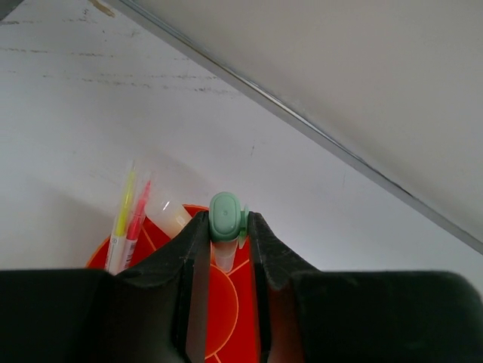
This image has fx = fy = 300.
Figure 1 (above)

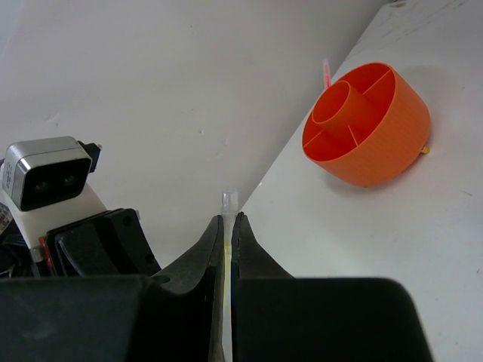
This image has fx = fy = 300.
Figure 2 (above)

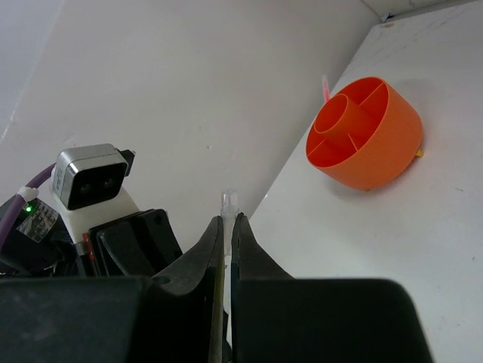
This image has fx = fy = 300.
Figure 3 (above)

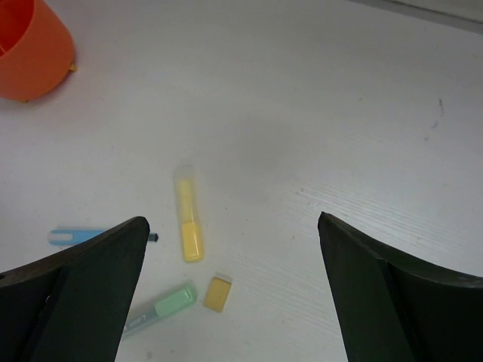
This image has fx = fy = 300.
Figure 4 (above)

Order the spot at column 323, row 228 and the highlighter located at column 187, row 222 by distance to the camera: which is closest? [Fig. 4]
the spot at column 323, row 228
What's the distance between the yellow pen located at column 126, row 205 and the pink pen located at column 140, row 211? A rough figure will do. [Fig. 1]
1 cm
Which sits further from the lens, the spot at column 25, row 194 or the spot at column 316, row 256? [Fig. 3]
the spot at column 316, row 256
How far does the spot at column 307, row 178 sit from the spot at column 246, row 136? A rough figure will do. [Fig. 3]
19 cm
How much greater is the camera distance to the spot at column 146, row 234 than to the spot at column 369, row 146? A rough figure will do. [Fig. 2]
39 cm
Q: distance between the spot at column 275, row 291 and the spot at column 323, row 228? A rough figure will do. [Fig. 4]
23 cm
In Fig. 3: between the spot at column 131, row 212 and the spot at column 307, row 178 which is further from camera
the spot at column 307, row 178
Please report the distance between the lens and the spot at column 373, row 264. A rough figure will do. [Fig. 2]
36 cm
